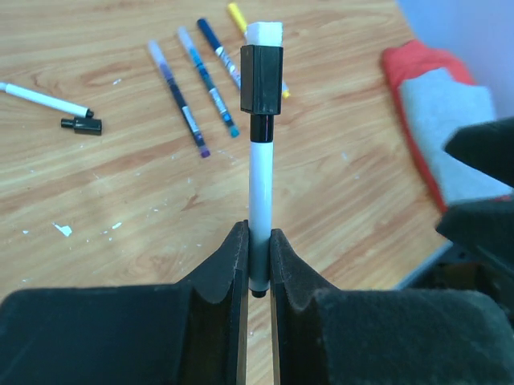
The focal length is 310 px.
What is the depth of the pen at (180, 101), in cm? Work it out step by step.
True span ≈ 14.4 cm
Edges: (150, 40), (207, 155)
Span in pixels = √((207 - 150)² + (155 - 40)²) = 128 px
Depth = focal length × true span / span in pixels = 310 × 14.4 / 128 = 34.9 cm
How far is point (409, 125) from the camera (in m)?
0.464
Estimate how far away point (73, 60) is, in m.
0.313
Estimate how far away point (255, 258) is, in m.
0.129
